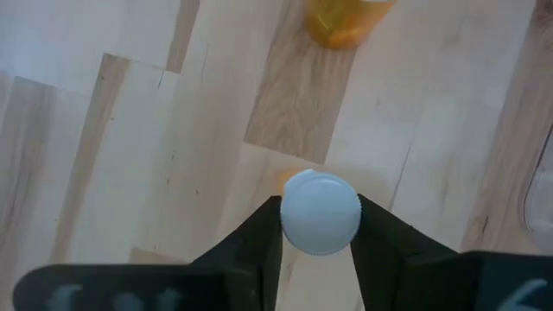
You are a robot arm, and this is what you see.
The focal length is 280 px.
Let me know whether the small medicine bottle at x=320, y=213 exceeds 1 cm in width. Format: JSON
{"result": true}
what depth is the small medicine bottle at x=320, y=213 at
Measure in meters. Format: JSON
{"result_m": 0.088}
